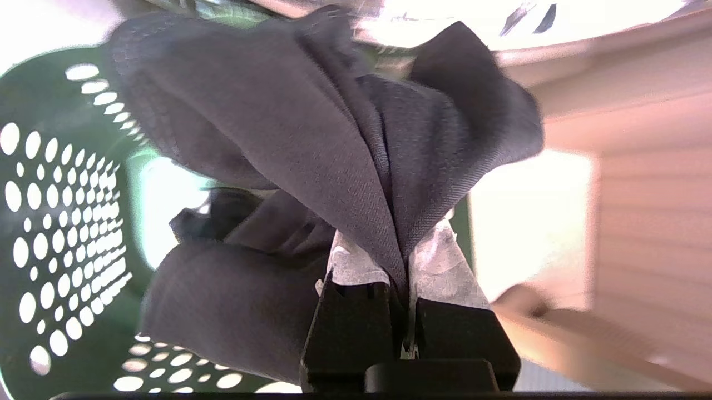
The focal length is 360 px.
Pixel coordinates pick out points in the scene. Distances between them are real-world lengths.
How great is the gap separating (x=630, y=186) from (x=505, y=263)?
0.284 m

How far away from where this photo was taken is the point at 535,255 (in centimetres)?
81.9

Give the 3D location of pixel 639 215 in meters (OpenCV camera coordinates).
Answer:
(0.553, 0.032, 0.700)

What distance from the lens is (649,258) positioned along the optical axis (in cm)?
67.8

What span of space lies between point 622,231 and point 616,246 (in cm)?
3.4

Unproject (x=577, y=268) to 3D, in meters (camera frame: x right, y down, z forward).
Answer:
(0.500, 0.158, 0.815)

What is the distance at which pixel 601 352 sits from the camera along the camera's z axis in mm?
371

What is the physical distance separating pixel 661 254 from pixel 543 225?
210mm

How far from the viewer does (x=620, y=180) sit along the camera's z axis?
71.4 cm

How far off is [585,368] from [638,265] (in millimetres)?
447

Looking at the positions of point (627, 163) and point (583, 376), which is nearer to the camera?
point (583, 376)

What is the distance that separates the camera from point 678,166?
0.624 meters

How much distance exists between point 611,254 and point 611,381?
1.607 feet

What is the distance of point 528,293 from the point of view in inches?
31.74

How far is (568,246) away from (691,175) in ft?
0.863

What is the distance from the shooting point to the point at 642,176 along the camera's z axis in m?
0.680

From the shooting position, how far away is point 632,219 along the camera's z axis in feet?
2.350

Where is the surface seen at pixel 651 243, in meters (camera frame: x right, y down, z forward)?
(0.559, 0.085, 0.680)

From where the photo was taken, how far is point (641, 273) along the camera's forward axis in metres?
0.689
